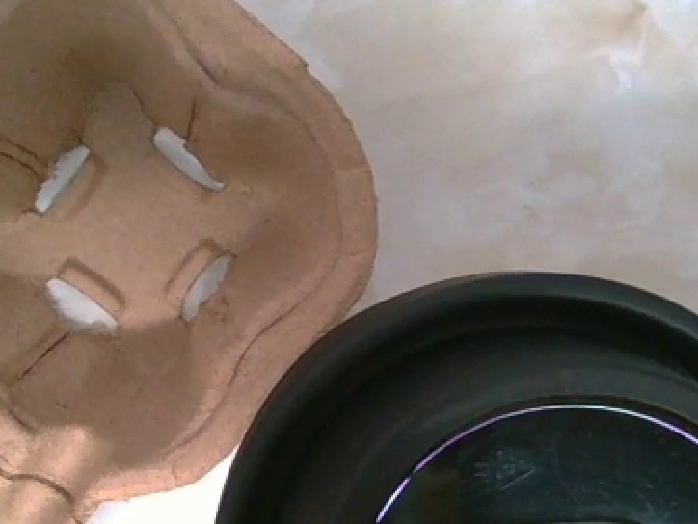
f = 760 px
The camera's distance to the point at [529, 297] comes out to 105mm.
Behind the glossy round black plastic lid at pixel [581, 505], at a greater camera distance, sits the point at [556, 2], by 116mm.
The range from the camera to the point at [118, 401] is 186mm.
